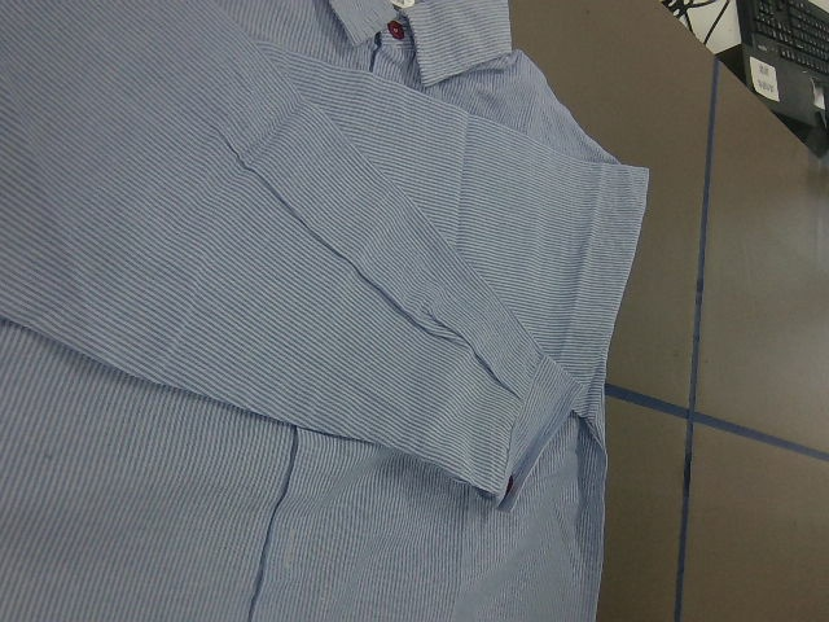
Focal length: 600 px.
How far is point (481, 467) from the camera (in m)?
0.388
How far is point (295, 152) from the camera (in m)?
0.341
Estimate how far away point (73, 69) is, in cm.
27.6
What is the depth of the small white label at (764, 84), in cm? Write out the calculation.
Real span: about 5.2 cm
Endpoints: (761, 61), (767, 98)
Span in the image = sqrt((767 - 761)^2 + (98 - 61)^2) = 37 px
Depth = focal length * real span / span in the image = 600 * 5.2 / 37 = 84.3 cm
